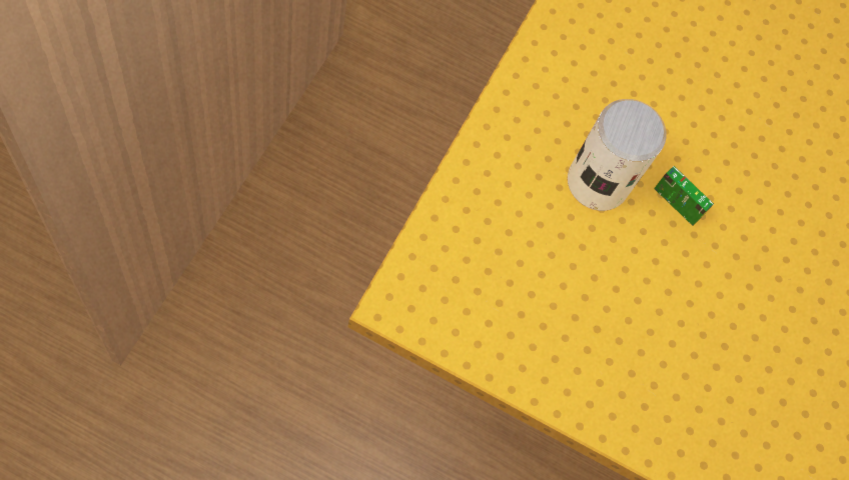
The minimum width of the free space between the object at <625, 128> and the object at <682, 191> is 3 cm.
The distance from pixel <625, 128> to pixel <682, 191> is 12 cm.
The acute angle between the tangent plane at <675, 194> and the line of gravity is 0 degrees.
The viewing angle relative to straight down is 24 degrees.
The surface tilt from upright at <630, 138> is 90 degrees.
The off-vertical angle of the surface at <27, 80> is 0 degrees.
